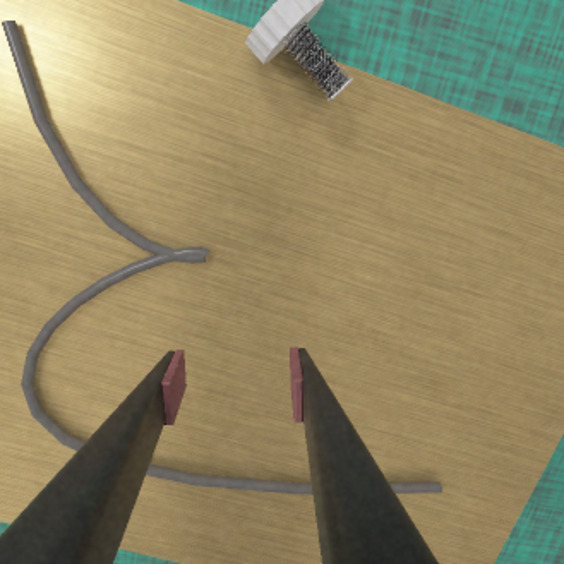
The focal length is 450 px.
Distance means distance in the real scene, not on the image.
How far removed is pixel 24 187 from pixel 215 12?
0.438ft

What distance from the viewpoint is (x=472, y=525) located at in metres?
0.316

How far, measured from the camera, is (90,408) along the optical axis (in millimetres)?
272

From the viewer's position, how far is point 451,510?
312 millimetres

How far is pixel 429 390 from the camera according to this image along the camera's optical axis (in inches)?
11.16

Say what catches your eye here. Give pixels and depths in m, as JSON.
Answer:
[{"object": "bolt", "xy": [297, 36], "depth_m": 0.196}]

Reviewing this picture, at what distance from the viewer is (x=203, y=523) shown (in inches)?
11.90

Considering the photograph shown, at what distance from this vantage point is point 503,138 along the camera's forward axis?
240 millimetres

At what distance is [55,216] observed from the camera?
23.7cm

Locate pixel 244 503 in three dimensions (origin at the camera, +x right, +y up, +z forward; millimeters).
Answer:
(-25, -140, 299)

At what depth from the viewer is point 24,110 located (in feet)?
0.721

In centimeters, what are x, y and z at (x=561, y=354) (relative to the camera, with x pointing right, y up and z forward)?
(17.0, -4.2, 28.2)
